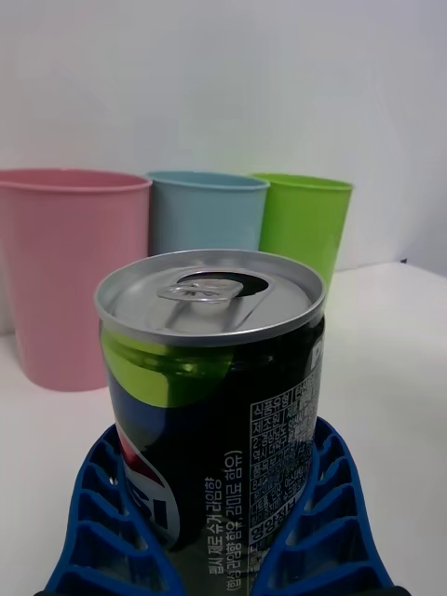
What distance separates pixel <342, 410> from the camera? 414mm
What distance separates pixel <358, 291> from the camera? 760mm
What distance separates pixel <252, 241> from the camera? 475mm
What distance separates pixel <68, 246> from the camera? 343mm
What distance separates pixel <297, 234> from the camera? 522mm
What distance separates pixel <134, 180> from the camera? 442mm
